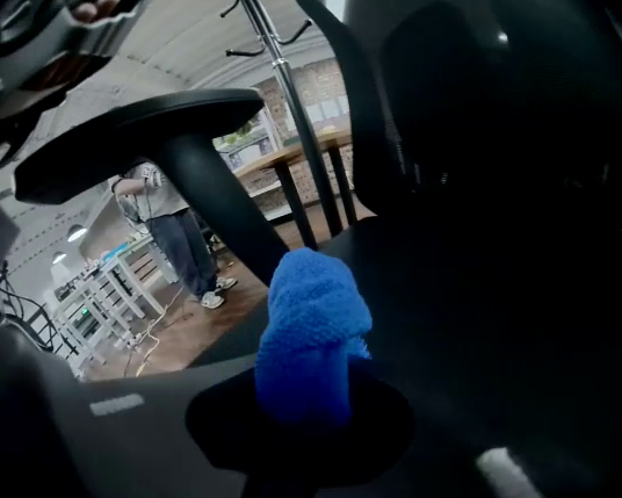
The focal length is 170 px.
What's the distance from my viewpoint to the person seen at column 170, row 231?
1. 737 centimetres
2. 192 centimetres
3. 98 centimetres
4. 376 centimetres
3. 98 centimetres
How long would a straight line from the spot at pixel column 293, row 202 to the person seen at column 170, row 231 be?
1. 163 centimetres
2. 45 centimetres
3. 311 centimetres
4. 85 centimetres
4. 85 centimetres
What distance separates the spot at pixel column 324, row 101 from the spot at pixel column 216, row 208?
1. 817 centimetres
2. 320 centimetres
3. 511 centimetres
2. 320 centimetres
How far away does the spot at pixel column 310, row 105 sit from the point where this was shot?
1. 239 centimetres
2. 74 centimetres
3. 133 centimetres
1. 239 centimetres
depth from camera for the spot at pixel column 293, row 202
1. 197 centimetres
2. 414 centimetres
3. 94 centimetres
3. 94 centimetres
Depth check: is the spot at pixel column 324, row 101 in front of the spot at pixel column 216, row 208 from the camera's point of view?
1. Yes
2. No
2. No
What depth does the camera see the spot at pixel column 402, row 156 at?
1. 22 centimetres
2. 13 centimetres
1. 22 centimetres
